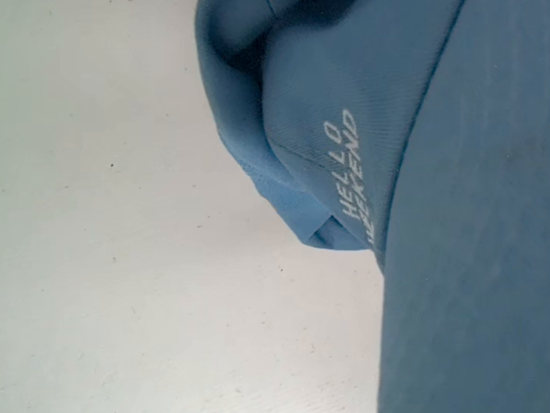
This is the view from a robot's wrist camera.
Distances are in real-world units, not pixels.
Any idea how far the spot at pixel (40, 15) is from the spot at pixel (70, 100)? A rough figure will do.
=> 0.05 metres
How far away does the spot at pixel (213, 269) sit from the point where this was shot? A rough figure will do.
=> 0.34 metres
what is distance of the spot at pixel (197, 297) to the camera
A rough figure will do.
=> 0.34 metres
